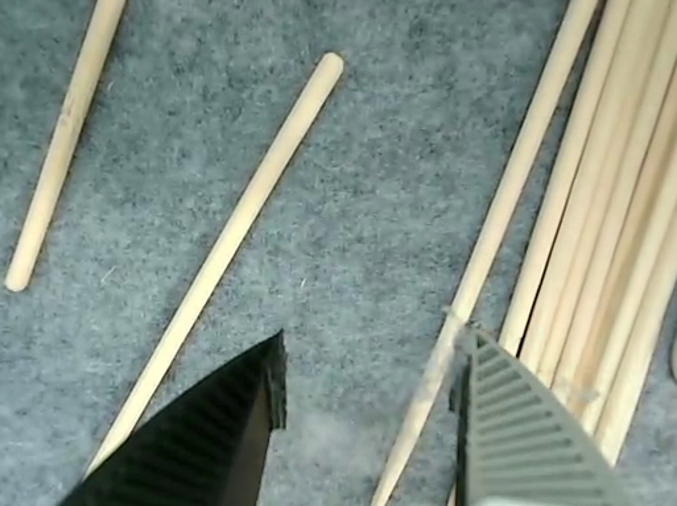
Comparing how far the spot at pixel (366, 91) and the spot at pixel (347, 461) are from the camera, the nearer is the spot at pixel (366, 91).
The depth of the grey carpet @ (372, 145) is 6.0 inches.
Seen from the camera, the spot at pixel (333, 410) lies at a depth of 7.1 inches.
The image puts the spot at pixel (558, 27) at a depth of 5.7 inches.
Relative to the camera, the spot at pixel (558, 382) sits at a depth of 6.8 inches.
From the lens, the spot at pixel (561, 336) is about 6.6 inches away.
